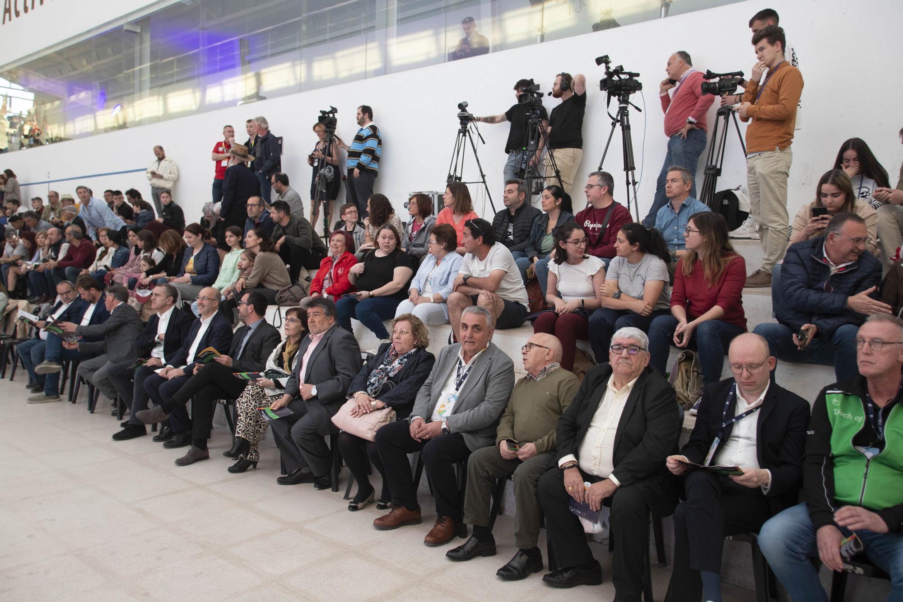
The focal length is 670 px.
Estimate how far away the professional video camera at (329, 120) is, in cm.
784.0
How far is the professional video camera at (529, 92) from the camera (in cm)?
594.9
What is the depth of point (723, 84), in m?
4.73
